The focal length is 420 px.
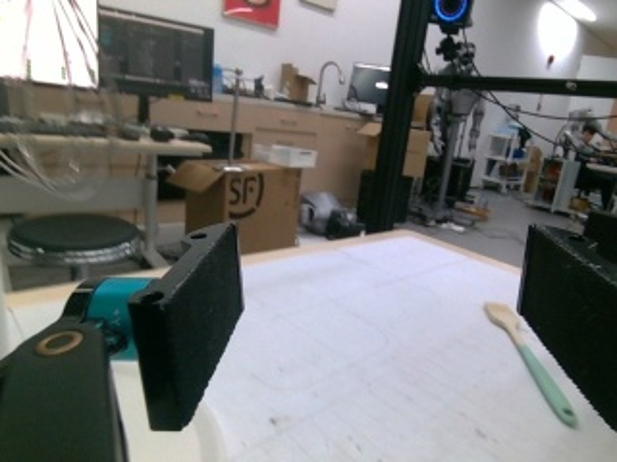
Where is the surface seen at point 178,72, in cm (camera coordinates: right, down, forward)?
(-56.4, -69.6, 187.4)

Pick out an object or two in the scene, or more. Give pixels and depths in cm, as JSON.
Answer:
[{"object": "spatula", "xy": [531, 360], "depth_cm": 37.6}]

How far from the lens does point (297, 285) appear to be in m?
0.498

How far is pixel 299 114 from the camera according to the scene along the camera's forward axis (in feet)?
10.073

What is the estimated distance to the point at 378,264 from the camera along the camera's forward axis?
594 millimetres

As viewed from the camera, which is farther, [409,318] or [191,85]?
[191,85]

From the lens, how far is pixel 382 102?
3.645 m

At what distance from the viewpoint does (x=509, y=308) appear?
480 mm

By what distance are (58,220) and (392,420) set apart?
1.270 meters

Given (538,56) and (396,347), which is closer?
(396,347)

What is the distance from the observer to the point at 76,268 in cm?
121.6

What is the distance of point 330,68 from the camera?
3.600 m

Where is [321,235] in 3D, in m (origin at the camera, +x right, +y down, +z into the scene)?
(0.086, 0.031, 2.693)

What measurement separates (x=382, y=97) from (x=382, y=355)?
3563mm

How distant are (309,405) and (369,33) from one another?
3922 mm

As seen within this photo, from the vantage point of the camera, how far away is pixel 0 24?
1387 mm

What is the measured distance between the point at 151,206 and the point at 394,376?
1.787 m

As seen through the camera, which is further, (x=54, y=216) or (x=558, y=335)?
(x=54, y=216)
